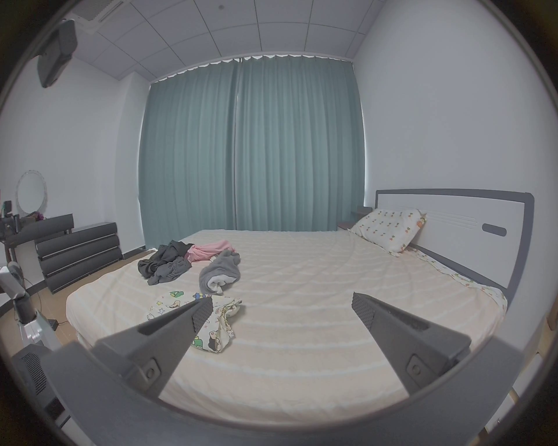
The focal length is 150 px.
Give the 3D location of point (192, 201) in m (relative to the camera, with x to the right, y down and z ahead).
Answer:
(-1.152, -0.288, 1.834)

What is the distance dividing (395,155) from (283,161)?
121.3cm

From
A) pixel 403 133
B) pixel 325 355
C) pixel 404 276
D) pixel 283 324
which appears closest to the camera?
pixel 325 355

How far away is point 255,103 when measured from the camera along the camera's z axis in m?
1.589

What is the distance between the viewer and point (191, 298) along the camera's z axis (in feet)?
1.450

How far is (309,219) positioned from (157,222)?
2.216m

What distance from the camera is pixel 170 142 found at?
1673 mm

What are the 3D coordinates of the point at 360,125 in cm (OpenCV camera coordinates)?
(106.6, -128.2, 161.3)

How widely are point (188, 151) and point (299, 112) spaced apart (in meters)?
1.523

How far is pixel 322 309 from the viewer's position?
43.6 cm

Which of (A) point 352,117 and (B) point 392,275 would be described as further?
(A) point 352,117

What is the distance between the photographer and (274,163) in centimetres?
174.1

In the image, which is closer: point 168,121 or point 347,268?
point 347,268

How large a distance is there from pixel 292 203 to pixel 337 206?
58.2 centimetres

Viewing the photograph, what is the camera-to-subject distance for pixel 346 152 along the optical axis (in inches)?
67.22

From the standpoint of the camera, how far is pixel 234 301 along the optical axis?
1.396 ft

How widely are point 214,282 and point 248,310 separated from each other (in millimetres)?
169

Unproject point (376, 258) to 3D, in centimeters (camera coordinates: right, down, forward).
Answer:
(58.2, 21.1, 79.0)

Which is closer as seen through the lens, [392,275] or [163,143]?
[392,275]

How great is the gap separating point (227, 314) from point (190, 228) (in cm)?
187.8

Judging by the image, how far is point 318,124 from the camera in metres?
1.635

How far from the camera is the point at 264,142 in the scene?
5.547 feet

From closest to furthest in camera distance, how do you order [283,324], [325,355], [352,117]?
[325,355], [283,324], [352,117]
